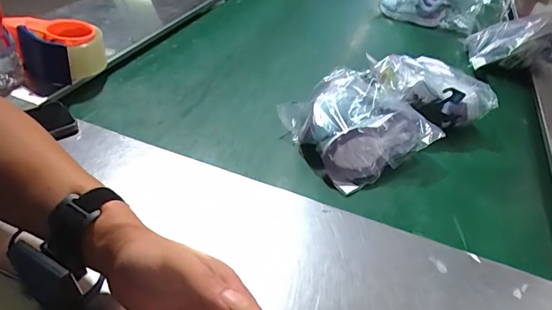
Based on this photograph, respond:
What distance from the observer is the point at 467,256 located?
19.41 inches

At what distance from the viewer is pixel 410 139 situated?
64.1 cm

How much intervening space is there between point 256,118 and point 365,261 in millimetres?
361

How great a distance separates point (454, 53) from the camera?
1.219 metres

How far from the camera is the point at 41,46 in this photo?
622 millimetres

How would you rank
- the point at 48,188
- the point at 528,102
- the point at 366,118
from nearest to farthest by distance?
the point at 48,188
the point at 366,118
the point at 528,102

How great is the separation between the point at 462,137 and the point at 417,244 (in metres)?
0.336

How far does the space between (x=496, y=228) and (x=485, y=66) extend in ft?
1.630

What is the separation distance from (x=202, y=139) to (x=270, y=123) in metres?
0.136

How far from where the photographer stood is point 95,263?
34.4 centimetres

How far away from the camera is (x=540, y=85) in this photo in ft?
3.362

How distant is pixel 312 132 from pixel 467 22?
2.774ft

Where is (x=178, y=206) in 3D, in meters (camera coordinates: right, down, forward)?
(-0.137, 0.072, 0.567)

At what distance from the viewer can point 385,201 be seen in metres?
0.577

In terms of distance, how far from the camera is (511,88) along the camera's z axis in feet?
3.045

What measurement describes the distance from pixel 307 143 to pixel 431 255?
0.804 ft

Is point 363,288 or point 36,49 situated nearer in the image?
point 363,288

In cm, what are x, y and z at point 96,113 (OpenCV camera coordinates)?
(-28.9, -6.6, 65.3)

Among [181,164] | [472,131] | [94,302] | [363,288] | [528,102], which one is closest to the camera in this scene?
[94,302]

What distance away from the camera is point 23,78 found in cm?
65.9

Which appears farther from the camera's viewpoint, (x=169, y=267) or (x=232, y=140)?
(x=232, y=140)

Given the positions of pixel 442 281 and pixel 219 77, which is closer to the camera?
pixel 442 281

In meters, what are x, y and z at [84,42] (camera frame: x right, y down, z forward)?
(-0.307, -0.180, 0.646)
